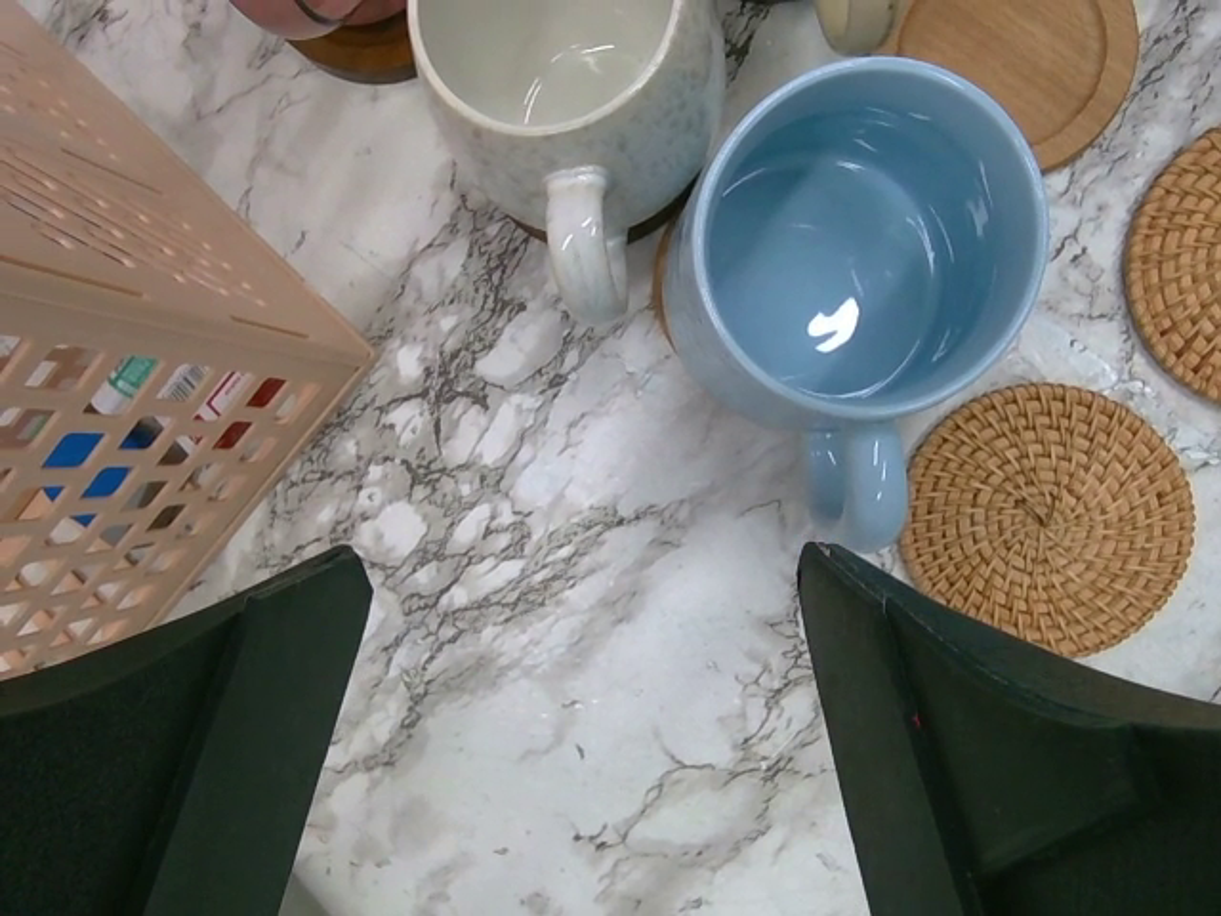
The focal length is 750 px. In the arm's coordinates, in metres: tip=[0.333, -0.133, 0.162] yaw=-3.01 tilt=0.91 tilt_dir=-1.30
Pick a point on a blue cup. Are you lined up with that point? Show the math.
Blue cup: pixel (853, 268)
Where the gripper would land, going straight down: (665, 523)
Error right in the image: about 0.071 m
Error up in the image: about 0.092 m
Image right, in the arm's axes = (cos(yaw), sin(yaw)) = (cos(-3.01), sin(-3.01)) = (-0.991, -0.131)
Image up, in the arm's axes = (-sin(yaw), cos(yaw)) = (0.131, -0.991)
Move = error right * image right + error up * image up = 0.071 * (-0.991, -0.131) + 0.092 * (0.131, -0.991) = (-0.058, -0.100) m
New position = tip + move = (0.333, -0.133) + (-0.058, -0.100) = (0.275, -0.233) m
Distance to move = sqrt((-0.058)^2 + (-0.100)^2) = 0.116 m
Lined up (within 0.02 m)? 0.116 >= 0.02, so no
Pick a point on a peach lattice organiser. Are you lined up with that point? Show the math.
Peach lattice organiser: pixel (176, 363)
Where the gripper would land, going straight down: (665, 523)
Error right in the image: about -0.129 m
Error up in the image: about 0.050 m
Image right, in the arm's axes = (cos(yaw), sin(yaw)) = (cos(-3.01), sin(-3.01)) = (-0.991, -0.131)
Image up, in the arm's axes = (-sin(yaw), cos(yaw)) = (0.131, -0.991)
Move = error right * image right + error up * image up = -0.129 * (-0.991, -0.131) + 0.050 * (0.131, -0.991) = (0.134, -0.033) m
New position = tip + move = (0.333, -0.133) + (0.134, -0.033) = (0.467, -0.166) m
Distance to move = sqrt(0.134^2 + (-0.033)^2) = 0.138 m
Lined up (within 0.02 m)? 0.138 >= 0.02, so no
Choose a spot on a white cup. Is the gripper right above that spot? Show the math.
White cup: pixel (586, 123)
Where the gripper would land, going straight down: (665, 523)
Error right in the image: about -0.008 m
Error up in the image: about 0.112 m
Image right, in the arm's axes = (cos(yaw), sin(yaw)) = (cos(-3.01), sin(-3.01)) = (-0.991, -0.131)
Image up, in the arm's axes = (-sin(yaw), cos(yaw)) = (0.131, -0.991)
Move = error right * image right + error up * image up = -0.008 * (-0.991, -0.131) + 0.112 * (0.131, -0.991) = (0.023, -0.110) m
New position = tip + move = (0.333, -0.133) + (0.023, -0.110) = (0.356, -0.243) m
Distance to move = sqrt(0.023^2 + (-0.110)^2) = 0.112 m
Lined up (within 0.02 m)? 0.112 >= 0.02, so no
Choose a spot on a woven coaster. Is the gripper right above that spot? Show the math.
Woven coaster: pixel (1054, 514)
Where the gripper would land, going straight down: (665, 523)
Error right in the image: about 0.140 m
Error up in the image: about 0.004 m
Image right, in the arm's axes = (cos(yaw), sin(yaw)) = (cos(-3.01), sin(-3.01)) = (-0.991, -0.131)
Image up, in the arm's axes = (-sin(yaw), cos(yaw)) = (0.131, -0.991)
Move = error right * image right + error up * image up = 0.140 * (-0.991, -0.131) + 0.004 * (0.131, -0.991) = (-0.138, -0.022) m
New position = tip + move = (0.333, -0.133) + (-0.138, -0.022) = (0.195, -0.155) m
Distance to move = sqrt((-0.138)^2 + (-0.022)^2) = 0.140 m
Lined up (within 0.02 m)? 0.140 >= 0.02, so no
